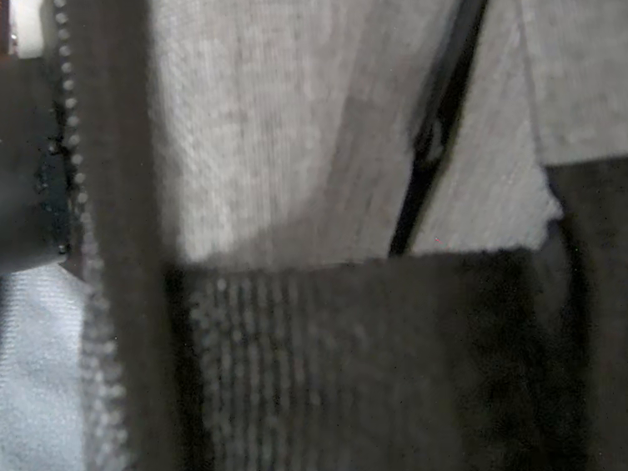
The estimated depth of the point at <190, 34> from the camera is 64 millimetres.
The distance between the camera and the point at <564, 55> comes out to 77 millimetres.
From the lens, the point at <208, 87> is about 64 millimetres away.
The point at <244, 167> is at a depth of 66 millimetres.
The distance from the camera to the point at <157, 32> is 64 millimetres.
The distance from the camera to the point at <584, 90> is 77 millimetres.
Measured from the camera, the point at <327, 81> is 71 millimetres away.
